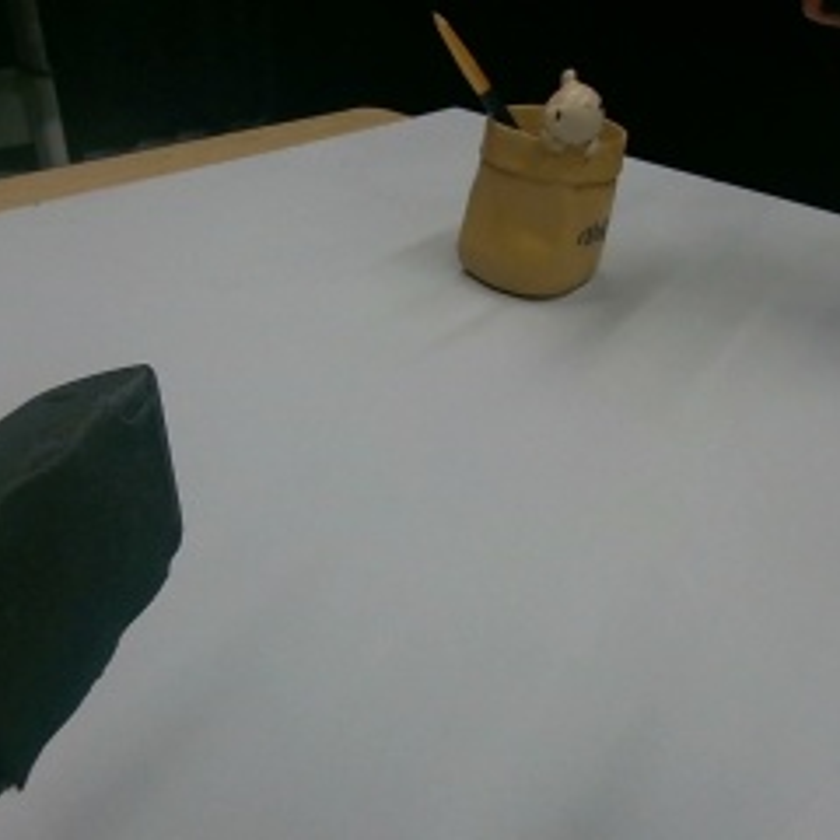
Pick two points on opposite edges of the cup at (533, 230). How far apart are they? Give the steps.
Physical size: about 7.2 cm
Edge pixels: (520, 295), (551, 148)
Size in pixels = sqrt((551 - 520)^2 + (295 - 148)^2) = 150 px
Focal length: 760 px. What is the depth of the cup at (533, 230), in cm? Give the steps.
Distance from the camera = focal length * physical size / size in pixels = 760 * 7.2 / 150 = 36.5 cm
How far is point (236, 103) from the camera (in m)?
1.807
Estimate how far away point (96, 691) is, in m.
0.183
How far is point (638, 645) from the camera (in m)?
0.216
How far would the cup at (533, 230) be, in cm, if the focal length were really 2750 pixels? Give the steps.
Distance from the camera = focal length * physical size / size in pixels = 2750 * 7.2 / 150 = 132.0 cm
